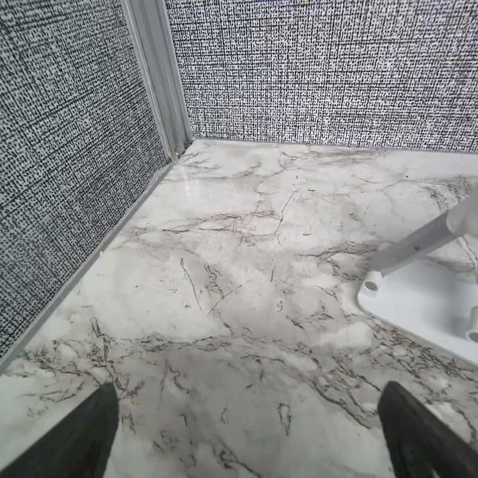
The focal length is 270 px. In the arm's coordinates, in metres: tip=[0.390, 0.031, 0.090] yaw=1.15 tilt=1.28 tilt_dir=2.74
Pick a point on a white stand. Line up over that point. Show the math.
White stand: pixel (449, 311)
Going straight down, the gripper lands at: (254, 457)
Gap right in the image ≈ 0.146 m
Gap up in the image ≈ 0.076 m
Image right, in the arm's axes = (cos(yaw), sin(yaw)) = (cos(1.15), sin(1.15)) = (0.408, 0.913)
Image up, in the arm's axes = (-sin(yaw), cos(yaw)) = (-0.913, 0.408)
Move = gap right × image right + gap up × image up = 0.146 × (0.408, 0.913) + 0.076 × (-0.913, 0.408) = (-0.010, 0.164) m
Target = tip + move = (0.390, 0.031) + (-0.010, 0.164) = (0.380, 0.195) m
Length of the move = √((-0.010)² + 0.164²) = 0.164 m
Lined up before the move (within 0.02 m)? 0.164 ≥ 0.02, so no
